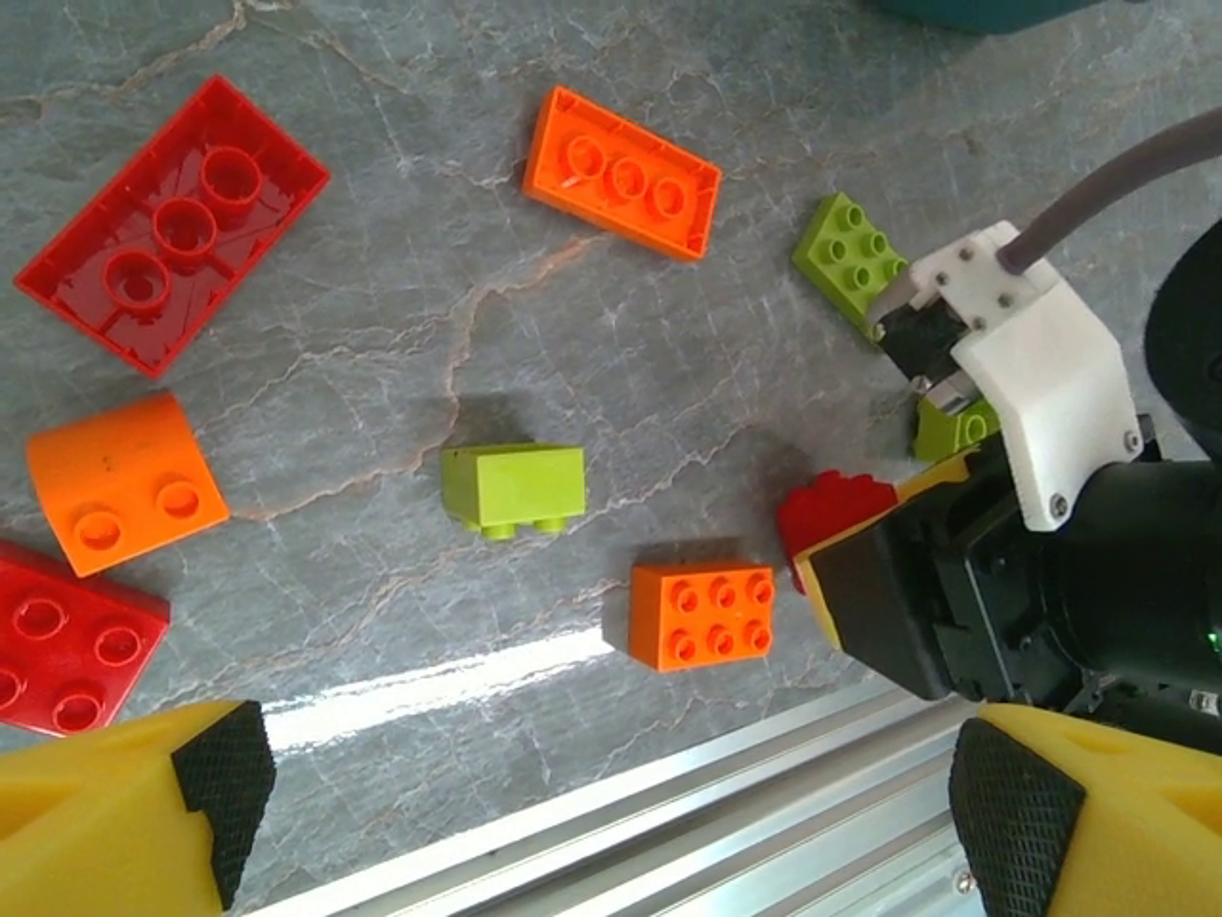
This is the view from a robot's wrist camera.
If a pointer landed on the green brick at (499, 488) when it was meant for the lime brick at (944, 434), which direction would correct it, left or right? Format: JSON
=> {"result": "right"}
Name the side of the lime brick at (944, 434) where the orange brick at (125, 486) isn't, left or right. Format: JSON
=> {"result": "right"}
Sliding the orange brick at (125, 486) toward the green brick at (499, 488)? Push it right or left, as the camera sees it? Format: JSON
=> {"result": "right"}
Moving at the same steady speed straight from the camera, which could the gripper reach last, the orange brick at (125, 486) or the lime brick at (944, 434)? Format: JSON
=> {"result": "the lime brick"}
